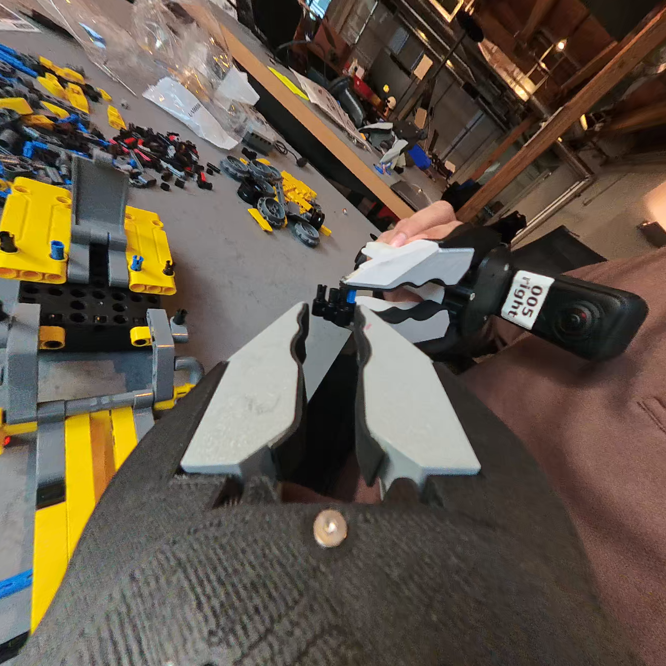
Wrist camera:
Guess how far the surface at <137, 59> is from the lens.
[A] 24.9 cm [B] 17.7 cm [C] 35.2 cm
[C] 35.2 cm

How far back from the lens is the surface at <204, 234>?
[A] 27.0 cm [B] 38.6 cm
[A] 27.0 cm

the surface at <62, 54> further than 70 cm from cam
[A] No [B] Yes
[A] No

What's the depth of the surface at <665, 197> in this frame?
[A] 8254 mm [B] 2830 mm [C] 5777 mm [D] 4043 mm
[D] 4043 mm

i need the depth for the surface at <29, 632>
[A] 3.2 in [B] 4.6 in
[A] 3.2 in

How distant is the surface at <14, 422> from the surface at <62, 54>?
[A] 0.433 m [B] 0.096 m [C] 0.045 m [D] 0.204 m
[A] 0.433 m

